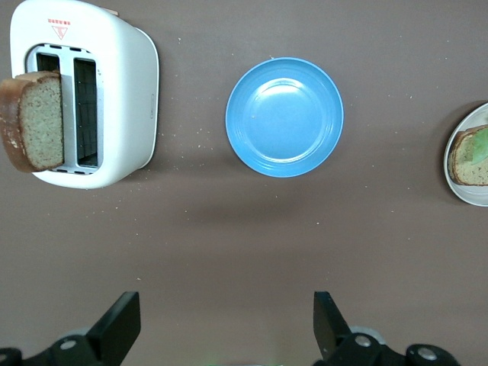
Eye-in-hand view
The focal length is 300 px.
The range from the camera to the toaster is 13.4 inches.
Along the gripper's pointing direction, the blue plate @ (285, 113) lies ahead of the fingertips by 14.2 inches.
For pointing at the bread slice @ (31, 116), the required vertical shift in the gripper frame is up.
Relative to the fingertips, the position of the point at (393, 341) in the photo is lower.
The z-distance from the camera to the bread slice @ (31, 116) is 11.9 inches.
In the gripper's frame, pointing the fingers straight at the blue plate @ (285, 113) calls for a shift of 3.0 inches to the right and 6.2 inches up.
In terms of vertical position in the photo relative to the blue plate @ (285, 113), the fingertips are further down.
